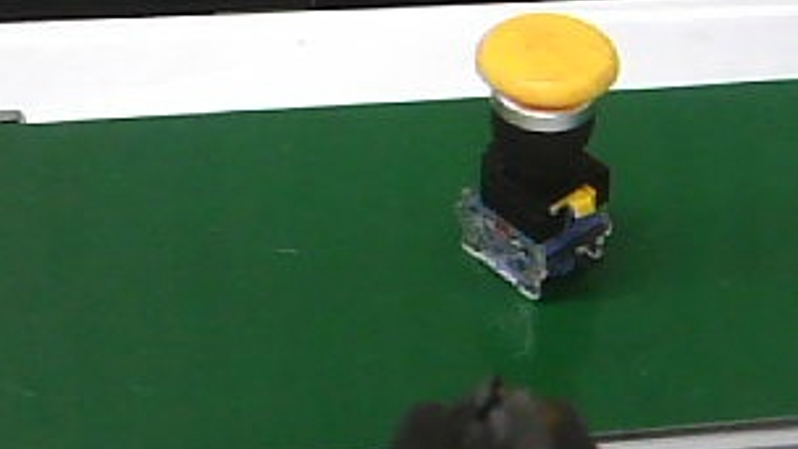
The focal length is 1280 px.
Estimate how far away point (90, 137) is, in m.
0.421
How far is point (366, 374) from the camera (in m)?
0.348
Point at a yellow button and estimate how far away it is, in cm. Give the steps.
Pixel: (549, 64)
Endpoints: (476, 63), (618, 63)
Size in the image = 618 − 476 = 142 px
Physical size ≈ 3.6 cm
Depth = focal length × physical size ÷ size in the image = 1280 × 3.6 ÷ 142 = 32.5 cm
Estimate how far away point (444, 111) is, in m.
0.437
